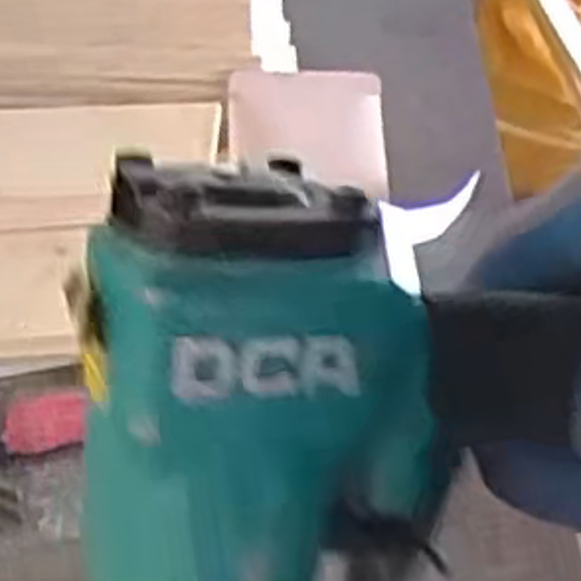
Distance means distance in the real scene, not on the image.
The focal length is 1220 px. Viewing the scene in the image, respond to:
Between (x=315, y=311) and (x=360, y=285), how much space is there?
1.1cm

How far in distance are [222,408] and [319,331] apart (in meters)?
0.03

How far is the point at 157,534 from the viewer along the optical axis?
25.2cm

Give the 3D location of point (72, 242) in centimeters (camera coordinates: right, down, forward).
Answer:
(-15.3, -3.4, 85.1)

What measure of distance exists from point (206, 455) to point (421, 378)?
0.184 ft

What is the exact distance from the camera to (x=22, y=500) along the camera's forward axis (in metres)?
0.69

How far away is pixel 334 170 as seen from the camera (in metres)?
0.94

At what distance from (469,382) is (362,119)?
676mm

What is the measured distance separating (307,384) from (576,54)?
65.58 inches

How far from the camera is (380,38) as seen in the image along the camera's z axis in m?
1.10

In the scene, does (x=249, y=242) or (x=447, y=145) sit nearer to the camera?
(x=249, y=242)

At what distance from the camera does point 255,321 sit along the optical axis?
0.24 m

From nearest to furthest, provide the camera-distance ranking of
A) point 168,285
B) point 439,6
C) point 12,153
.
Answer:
1. point 168,285
2. point 12,153
3. point 439,6

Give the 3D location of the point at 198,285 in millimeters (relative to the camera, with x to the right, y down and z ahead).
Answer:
(-18, -1, 237)

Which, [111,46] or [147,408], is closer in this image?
[147,408]

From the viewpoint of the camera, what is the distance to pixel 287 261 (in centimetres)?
24.4

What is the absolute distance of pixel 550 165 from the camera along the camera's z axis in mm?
1536

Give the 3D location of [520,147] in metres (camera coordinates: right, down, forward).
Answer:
(0.287, -0.179, 1.526)

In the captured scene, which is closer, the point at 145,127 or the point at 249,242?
the point at 249,242

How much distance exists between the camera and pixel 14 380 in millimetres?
769

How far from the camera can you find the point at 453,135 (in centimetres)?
98.6

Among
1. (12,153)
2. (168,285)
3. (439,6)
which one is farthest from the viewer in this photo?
(439,6)

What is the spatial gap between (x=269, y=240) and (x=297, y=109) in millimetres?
699
